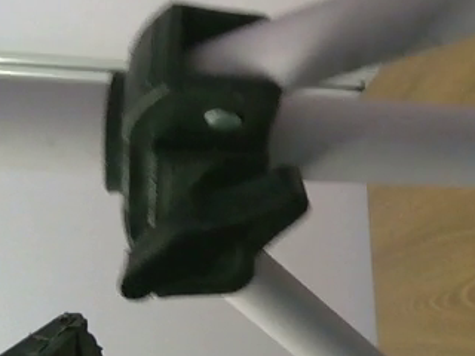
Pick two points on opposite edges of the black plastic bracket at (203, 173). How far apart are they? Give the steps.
Physical size ≈ 5.0 cm
Endpoints: (179, 5), (221, 293)
Apparent size = √((221 − 179)² + (293 − 5)²) = 291 px
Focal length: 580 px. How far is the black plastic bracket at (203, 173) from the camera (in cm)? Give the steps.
Depth = focal length × physical size / apparent size = 580 × 5.0 / 291 = 10.0 cm
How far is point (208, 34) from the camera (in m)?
0.095
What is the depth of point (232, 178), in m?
0.102
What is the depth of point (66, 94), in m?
0.107
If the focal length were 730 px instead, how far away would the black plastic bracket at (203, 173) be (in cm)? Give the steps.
Depth = focal length × physical size / apparent size = 730 × 5.0 / 291 = 12.5 cm
